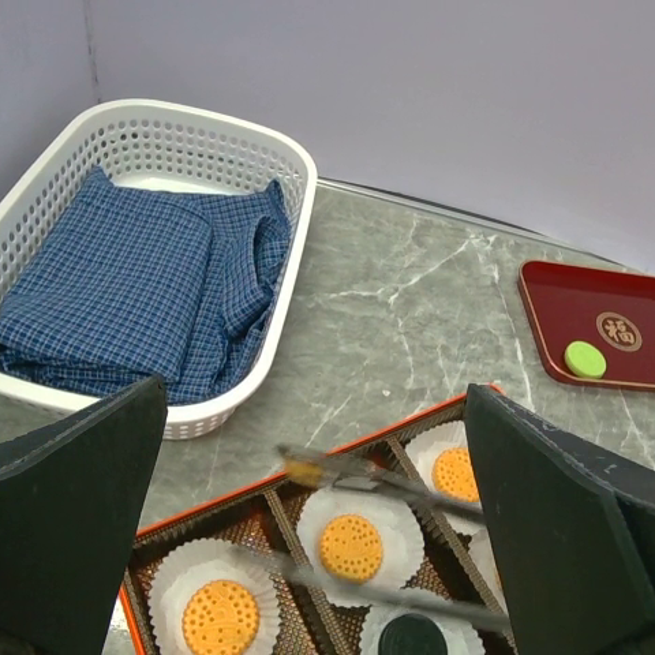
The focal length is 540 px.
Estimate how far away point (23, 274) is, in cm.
43.1
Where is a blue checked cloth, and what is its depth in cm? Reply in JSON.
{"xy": [148, 283], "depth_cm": 45.4}
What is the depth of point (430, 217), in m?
0.667
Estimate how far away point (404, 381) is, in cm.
50.8
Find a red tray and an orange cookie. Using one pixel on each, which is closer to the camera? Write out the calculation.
Red tray: at (654, 333), depth ≈ 61.9 cm
Orange cookie: at (220, 617), depth ≈ 34.5 cm
Comparison: 34.5 < 61.9
Answer: orange cookie
